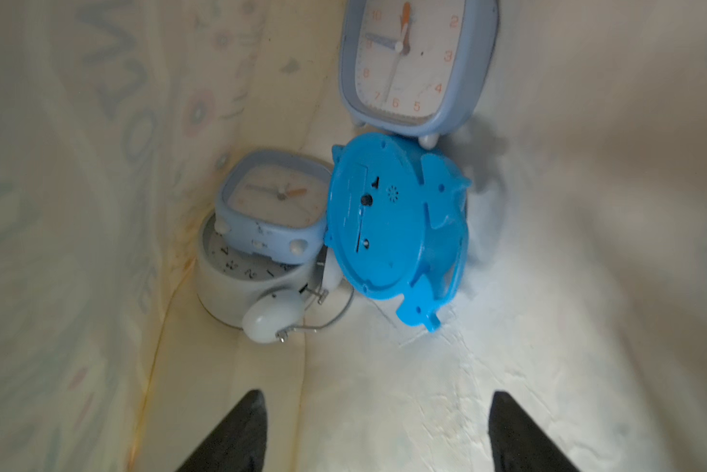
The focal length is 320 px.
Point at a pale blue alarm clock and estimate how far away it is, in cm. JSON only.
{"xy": [421, 6], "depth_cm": 18.8}
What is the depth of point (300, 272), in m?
0.269
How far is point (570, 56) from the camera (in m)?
0.163
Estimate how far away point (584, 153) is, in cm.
15.7
